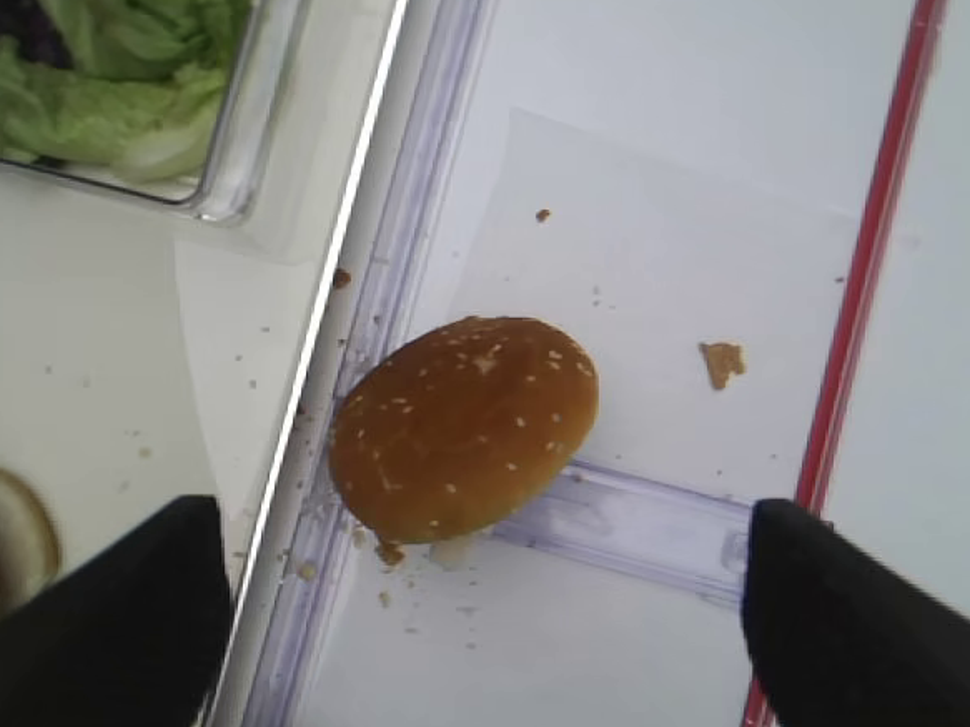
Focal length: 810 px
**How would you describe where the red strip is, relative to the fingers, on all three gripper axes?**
150 millimetres right, 30 millimetres up, 208 millimetres forward

